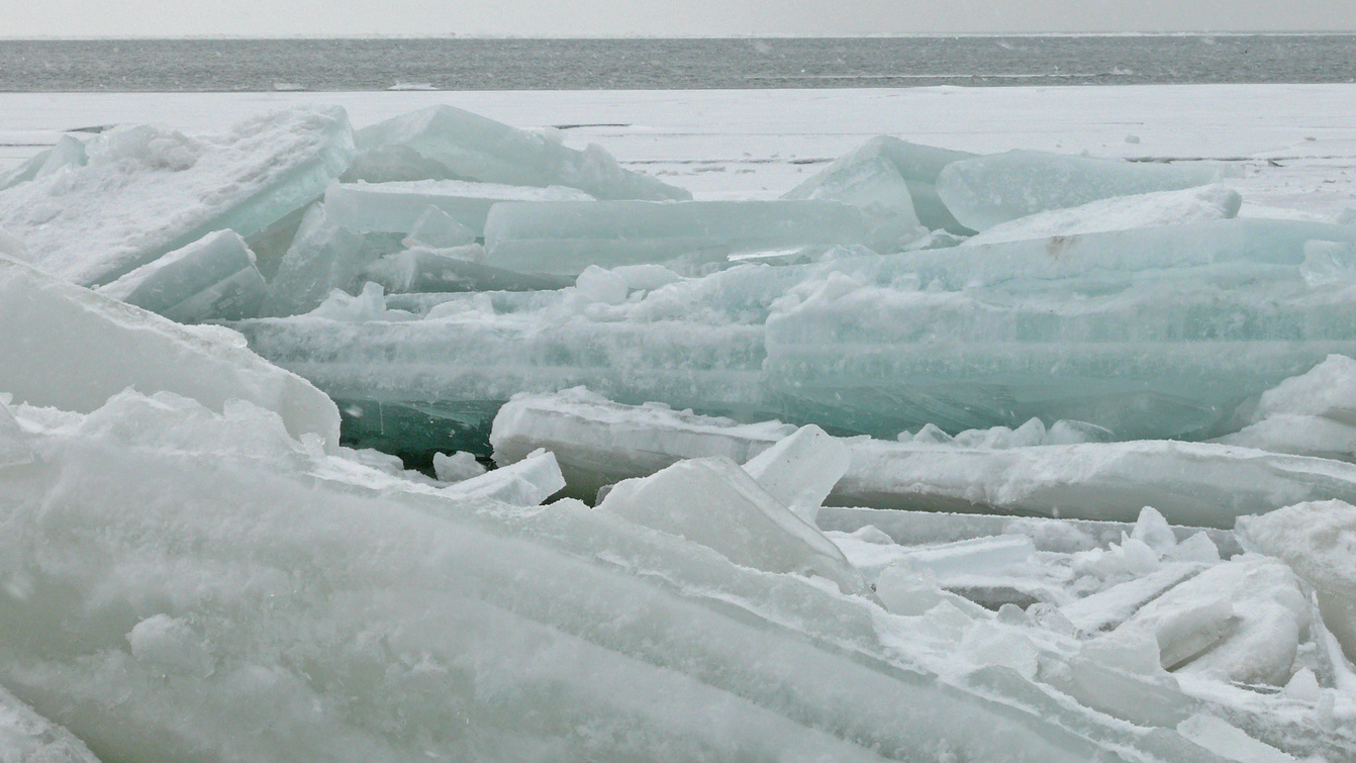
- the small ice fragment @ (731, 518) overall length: 0.62 metres.
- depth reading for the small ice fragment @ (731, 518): 4.99 metres.
